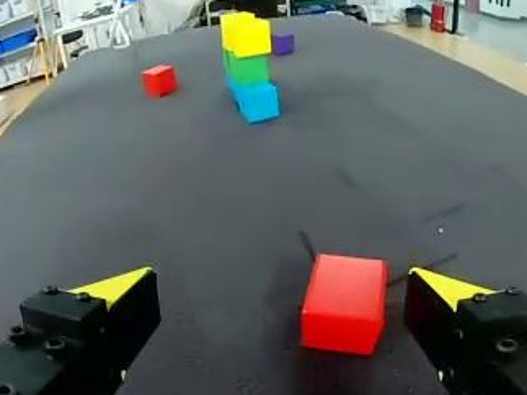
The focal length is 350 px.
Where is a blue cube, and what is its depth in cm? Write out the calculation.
Pixel: (256, 100)
Edge pixels: (238, 103), (278, 101)
Apparent span = sqrt((278 - 238)^2 + (103 - 101)^2) = 40 px
Physical span: about 3.8 cm
Distance = focal length * physical span / apparent span = 350 * 3.8 / 40 = 33.2 cm
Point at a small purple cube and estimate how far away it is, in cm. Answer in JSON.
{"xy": [281, 46], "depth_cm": 51.7}
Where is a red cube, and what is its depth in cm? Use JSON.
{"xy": [343, 310], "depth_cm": 11.4}
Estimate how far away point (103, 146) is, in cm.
29.6
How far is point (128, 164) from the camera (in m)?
0.266
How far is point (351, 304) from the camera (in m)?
0.116
